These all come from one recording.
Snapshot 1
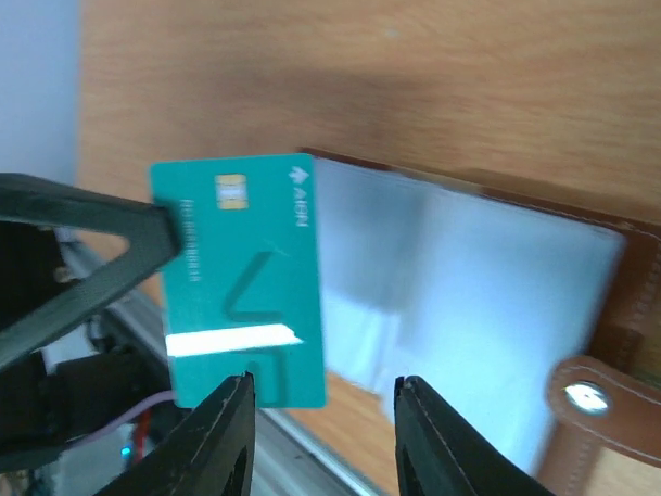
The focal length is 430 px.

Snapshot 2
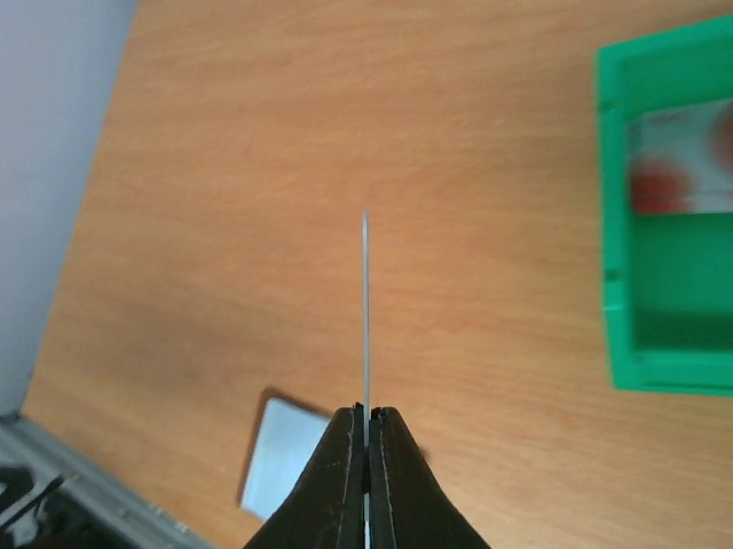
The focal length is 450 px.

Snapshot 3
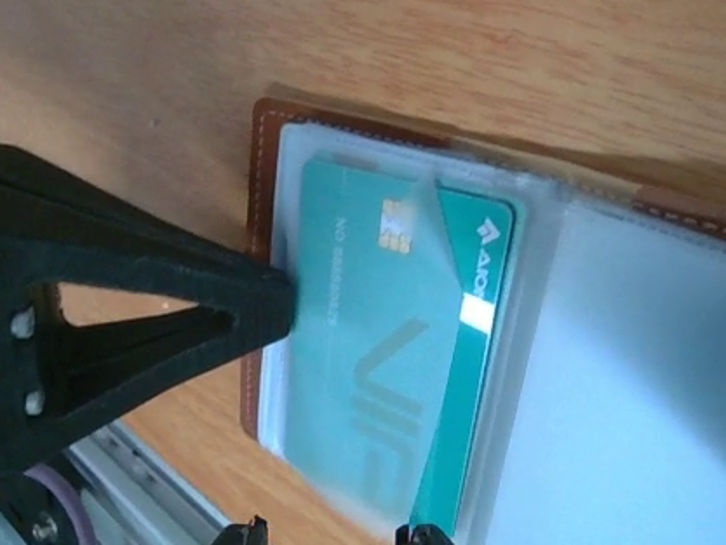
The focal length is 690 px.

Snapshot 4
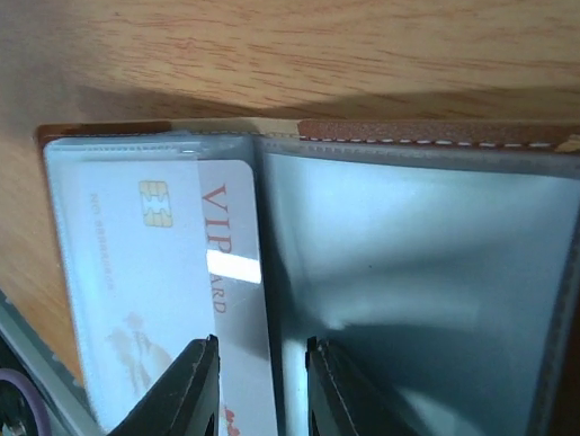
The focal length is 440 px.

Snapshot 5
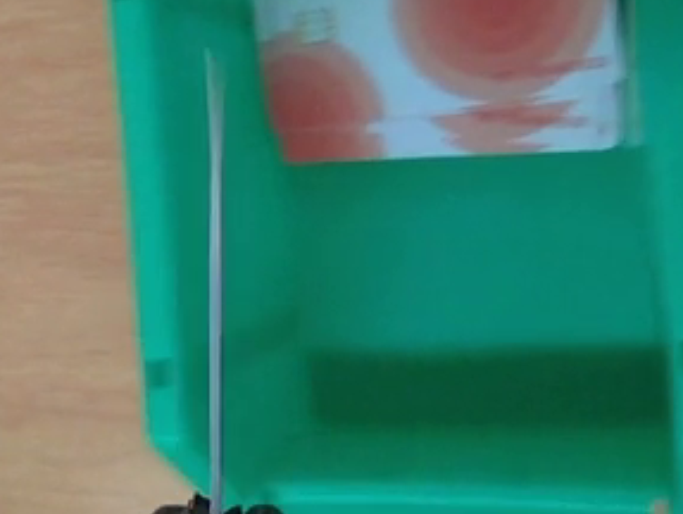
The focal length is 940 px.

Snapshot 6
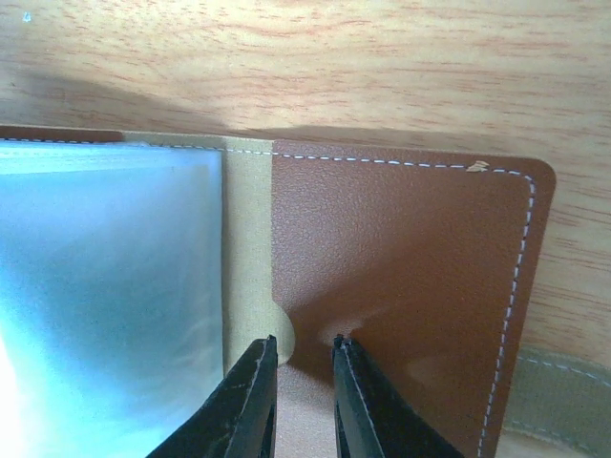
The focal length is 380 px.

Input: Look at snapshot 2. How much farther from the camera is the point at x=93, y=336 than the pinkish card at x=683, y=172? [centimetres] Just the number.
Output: 29.7
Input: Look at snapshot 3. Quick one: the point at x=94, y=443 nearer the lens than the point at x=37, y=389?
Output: no
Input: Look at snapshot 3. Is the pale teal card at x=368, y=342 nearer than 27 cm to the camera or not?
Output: yes
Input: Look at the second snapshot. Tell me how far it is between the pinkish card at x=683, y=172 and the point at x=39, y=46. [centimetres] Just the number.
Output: 77.6
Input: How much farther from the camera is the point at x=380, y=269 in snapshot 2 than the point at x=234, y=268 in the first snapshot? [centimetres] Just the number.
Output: 23.0
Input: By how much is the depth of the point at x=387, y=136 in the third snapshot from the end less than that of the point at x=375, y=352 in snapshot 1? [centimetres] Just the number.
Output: 10.3
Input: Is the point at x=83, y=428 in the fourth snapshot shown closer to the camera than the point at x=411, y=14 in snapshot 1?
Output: no
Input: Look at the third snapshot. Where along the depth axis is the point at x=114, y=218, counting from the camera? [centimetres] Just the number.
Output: 15.7
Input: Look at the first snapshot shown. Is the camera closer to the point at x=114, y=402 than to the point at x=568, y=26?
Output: no
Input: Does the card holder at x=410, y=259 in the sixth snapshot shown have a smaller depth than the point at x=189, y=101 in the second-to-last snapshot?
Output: yes
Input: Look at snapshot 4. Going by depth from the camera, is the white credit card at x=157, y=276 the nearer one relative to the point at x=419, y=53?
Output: no
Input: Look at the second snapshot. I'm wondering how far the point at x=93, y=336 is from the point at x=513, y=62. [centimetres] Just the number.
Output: 55.2
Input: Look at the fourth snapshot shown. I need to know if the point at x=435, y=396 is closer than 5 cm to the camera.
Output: no
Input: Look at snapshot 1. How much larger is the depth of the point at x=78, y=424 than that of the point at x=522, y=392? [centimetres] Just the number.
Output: 19.2
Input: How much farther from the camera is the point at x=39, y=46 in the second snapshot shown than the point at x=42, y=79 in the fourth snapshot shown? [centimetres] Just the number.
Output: 45.2
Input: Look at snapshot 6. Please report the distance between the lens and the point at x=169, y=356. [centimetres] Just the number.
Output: 9.2
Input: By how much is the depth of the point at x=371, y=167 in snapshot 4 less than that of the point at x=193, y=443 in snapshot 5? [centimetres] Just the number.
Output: 13.5
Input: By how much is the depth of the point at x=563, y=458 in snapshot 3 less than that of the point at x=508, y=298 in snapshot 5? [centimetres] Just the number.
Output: 13.5
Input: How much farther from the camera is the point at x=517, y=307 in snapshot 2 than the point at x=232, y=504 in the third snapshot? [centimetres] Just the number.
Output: 7.5
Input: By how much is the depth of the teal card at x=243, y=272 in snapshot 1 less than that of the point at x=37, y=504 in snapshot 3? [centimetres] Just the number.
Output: 17.7
